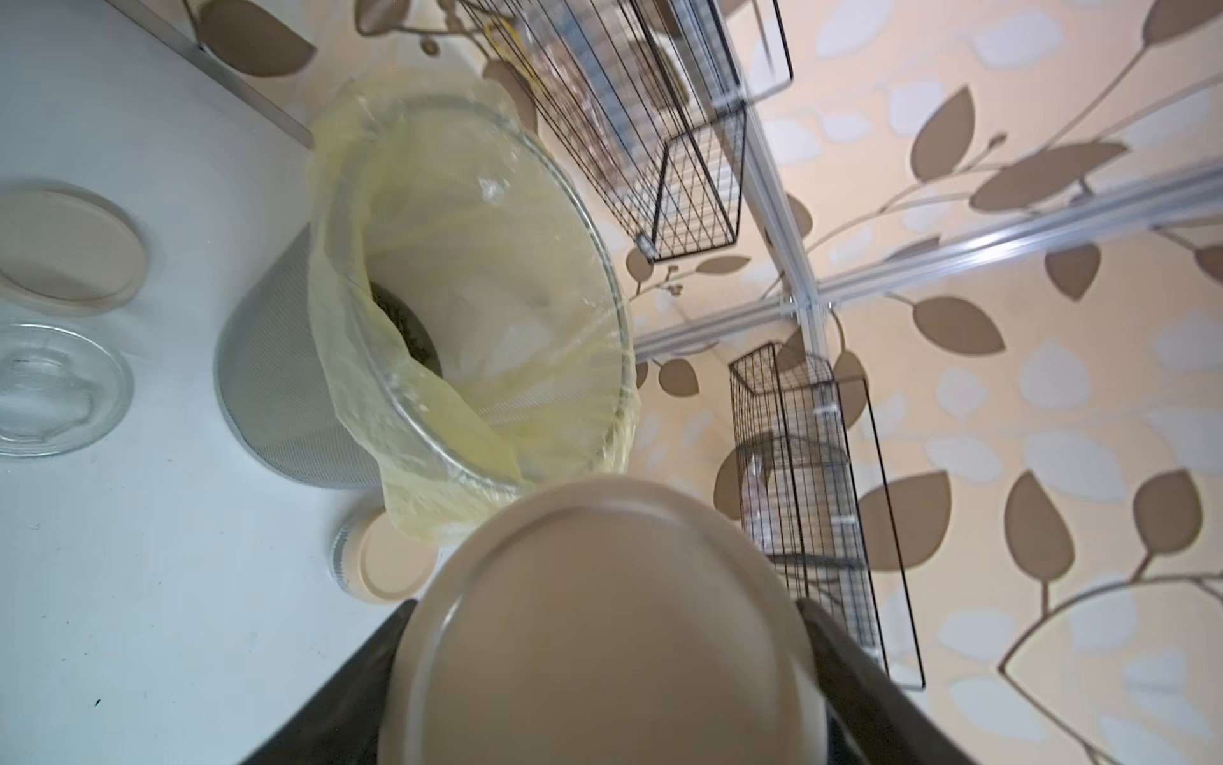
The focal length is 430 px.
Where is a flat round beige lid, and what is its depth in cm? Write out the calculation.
Position in the image: (608, 597)
Opposite edges: (411, 620), (802, 620)
Size in pixels = 802 - 411 = 391 px
Actual size: about 7.1 cm
Depth = focal length * actual size / size in pixels = 430 * 7.1 / 391 = 7.8 cm
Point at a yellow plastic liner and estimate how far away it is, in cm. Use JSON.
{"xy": [346, 345], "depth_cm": 20.2}
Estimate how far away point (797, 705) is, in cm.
7.3
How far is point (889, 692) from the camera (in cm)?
6.8
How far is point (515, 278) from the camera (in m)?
0.440
